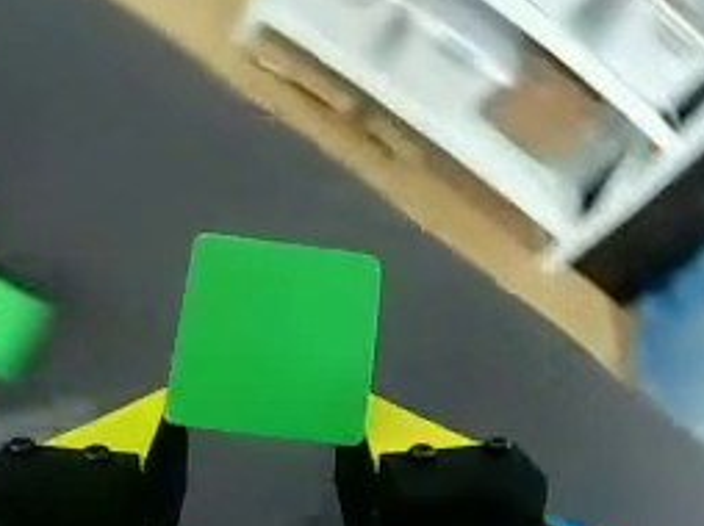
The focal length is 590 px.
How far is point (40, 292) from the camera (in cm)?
25.1
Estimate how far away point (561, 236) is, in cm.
147.2
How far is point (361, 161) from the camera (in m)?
1.472
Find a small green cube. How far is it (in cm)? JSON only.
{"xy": [278, 341], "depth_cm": 8.4}
